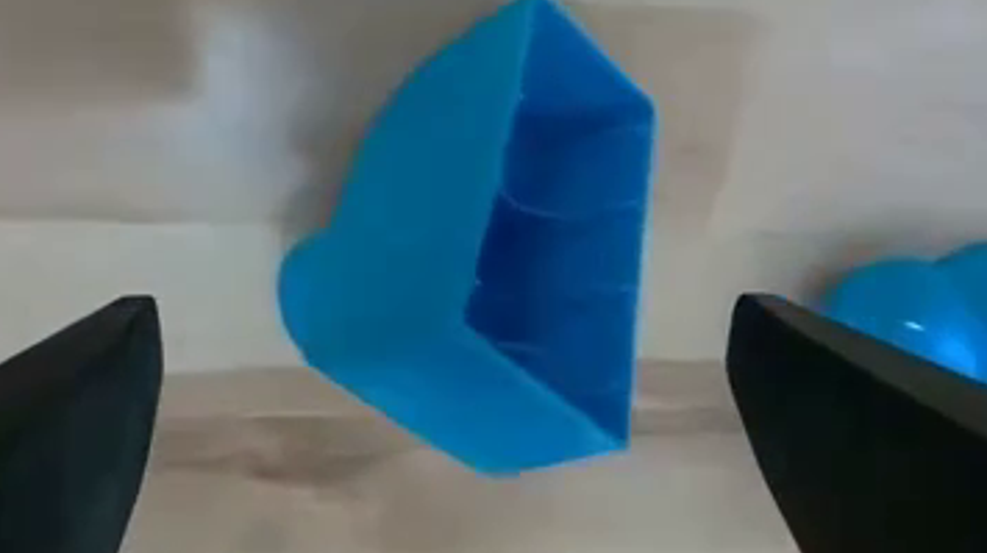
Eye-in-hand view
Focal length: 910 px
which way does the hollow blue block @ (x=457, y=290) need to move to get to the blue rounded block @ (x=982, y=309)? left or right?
right
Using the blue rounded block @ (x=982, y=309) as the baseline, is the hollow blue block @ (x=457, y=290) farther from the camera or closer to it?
closer
